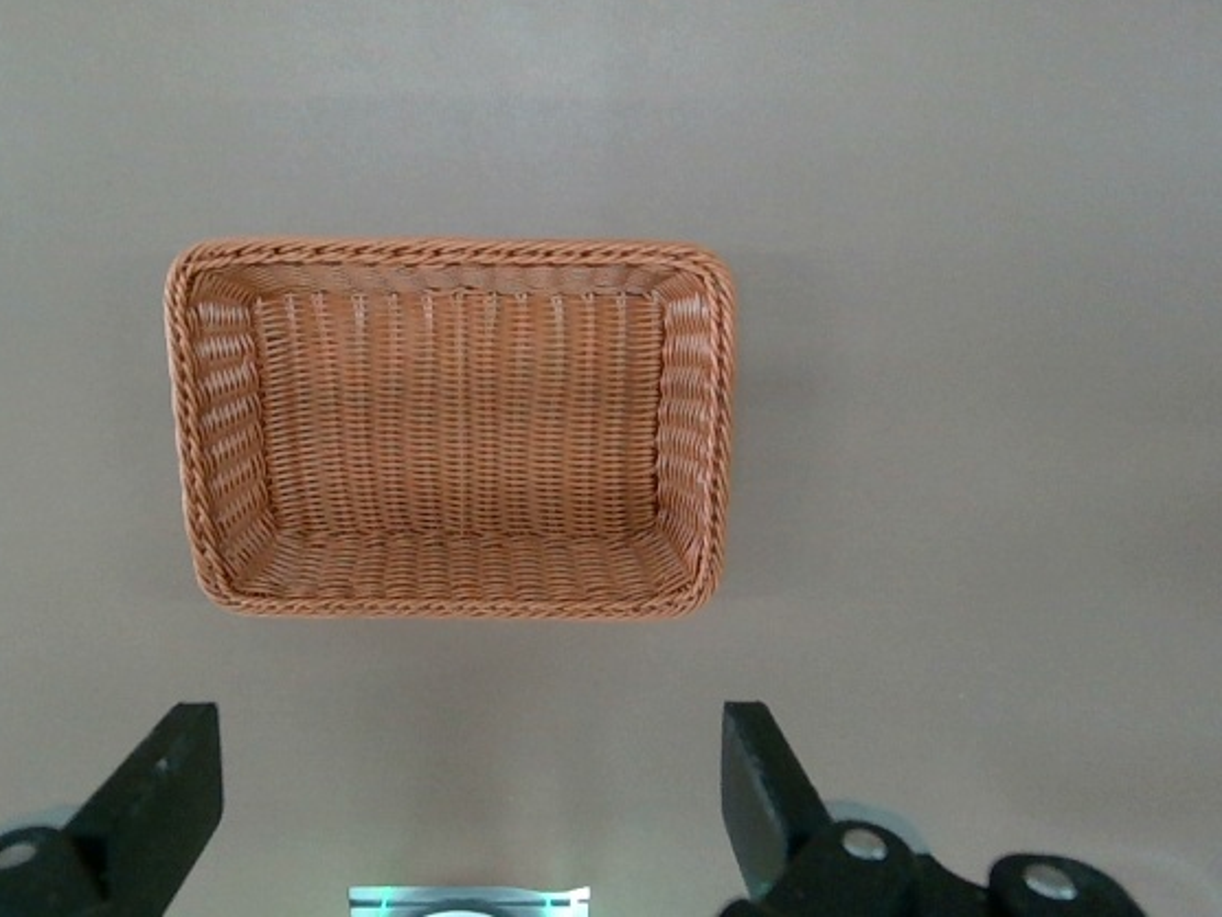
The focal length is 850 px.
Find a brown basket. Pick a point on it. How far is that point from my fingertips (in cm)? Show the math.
Where the fingertips would meet: pixel (473, 721), depth ≈ 16.4 cm
Brown basket: pixel (435, 428), depth ≈ 58.8 cm
Ahead = object depth - fingertip depth = 58.8 - 16.4 = 42.4 cm
Right of the fingertips ≈ -5.3 cm
Down from the fingertips ≈ -4.2 cm
Distance = √(ahead² + right² + down²) = √(42.4² + (-5.3)² + (-4.2)²) = 42.9 cm
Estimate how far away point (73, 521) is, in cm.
60.3
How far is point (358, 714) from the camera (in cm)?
63.8
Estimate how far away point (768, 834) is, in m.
0.119
